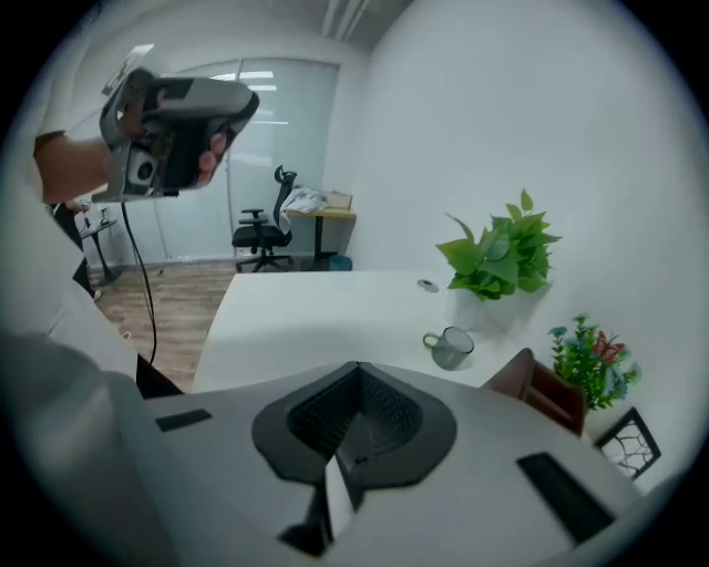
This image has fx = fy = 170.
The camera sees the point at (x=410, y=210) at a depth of 29 inches.
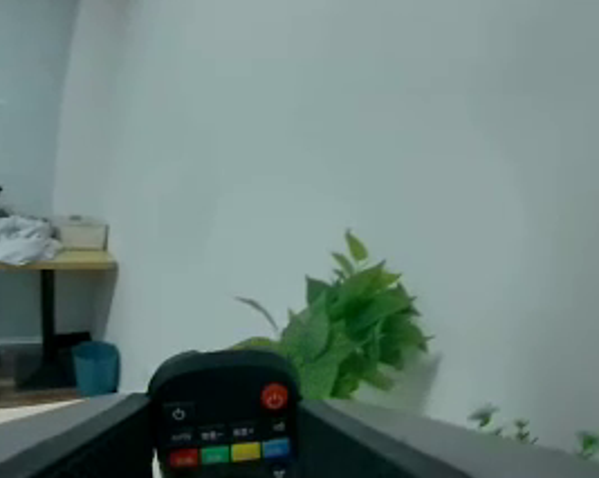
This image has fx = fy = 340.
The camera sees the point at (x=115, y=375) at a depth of 56 inches.
